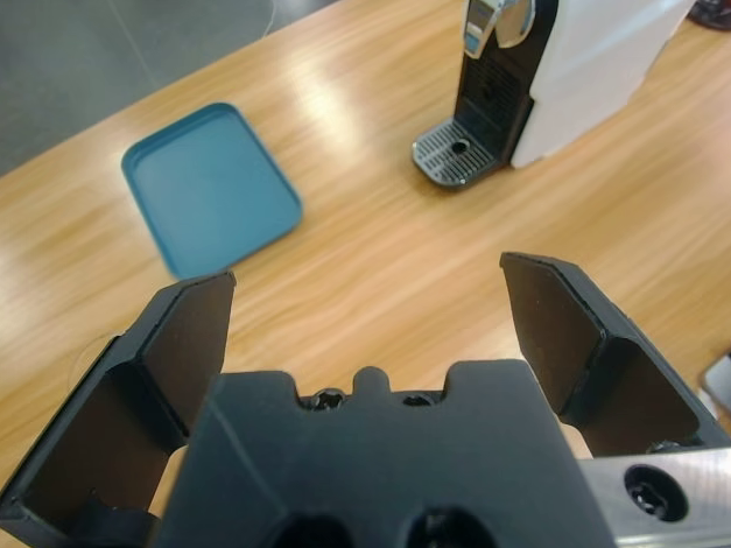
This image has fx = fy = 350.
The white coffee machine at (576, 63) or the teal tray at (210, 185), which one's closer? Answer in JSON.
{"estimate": "white coffee machine"}

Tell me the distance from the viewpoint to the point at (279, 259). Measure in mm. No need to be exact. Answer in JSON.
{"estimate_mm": 400}

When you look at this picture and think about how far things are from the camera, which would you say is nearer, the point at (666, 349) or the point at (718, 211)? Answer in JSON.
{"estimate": "point at (666, 349)"}

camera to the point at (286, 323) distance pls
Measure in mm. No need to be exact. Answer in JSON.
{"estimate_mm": 368}

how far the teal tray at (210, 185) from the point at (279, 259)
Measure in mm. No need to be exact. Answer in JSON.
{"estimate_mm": 145}

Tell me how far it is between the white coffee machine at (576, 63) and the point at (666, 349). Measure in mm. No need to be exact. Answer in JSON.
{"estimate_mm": 273}

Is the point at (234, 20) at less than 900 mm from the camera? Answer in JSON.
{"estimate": false}

